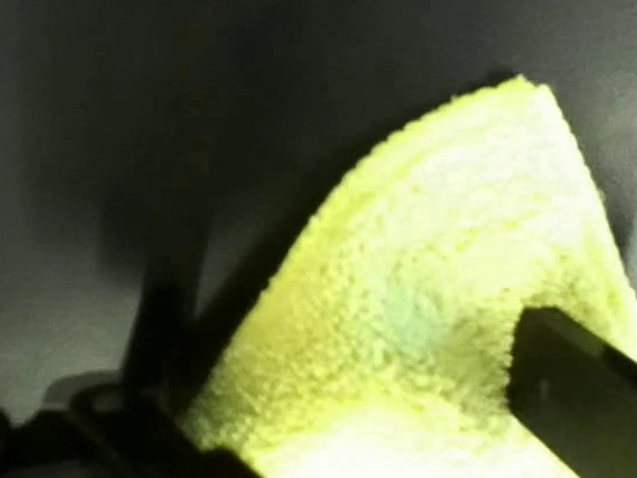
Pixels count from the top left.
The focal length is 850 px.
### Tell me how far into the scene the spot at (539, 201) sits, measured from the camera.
about 16.0 cm

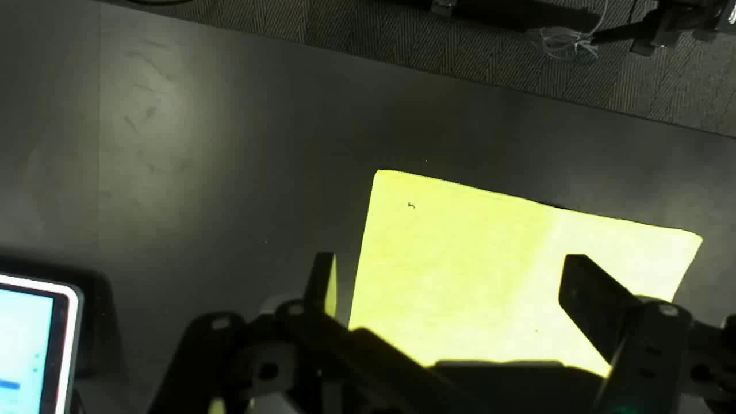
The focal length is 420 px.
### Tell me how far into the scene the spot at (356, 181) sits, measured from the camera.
about 47.2 cm

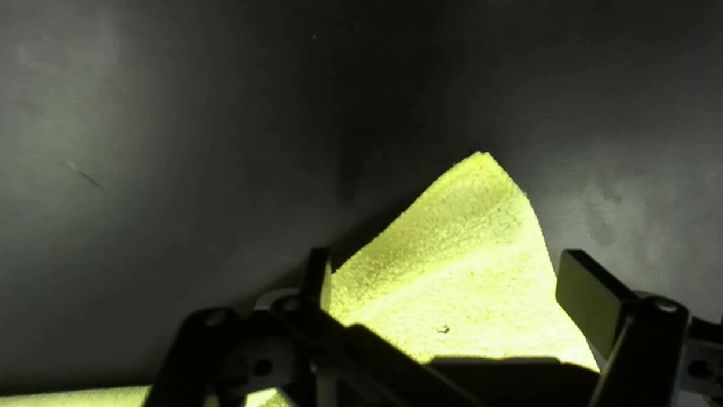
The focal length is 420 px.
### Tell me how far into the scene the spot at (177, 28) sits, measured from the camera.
about 17.3 cm

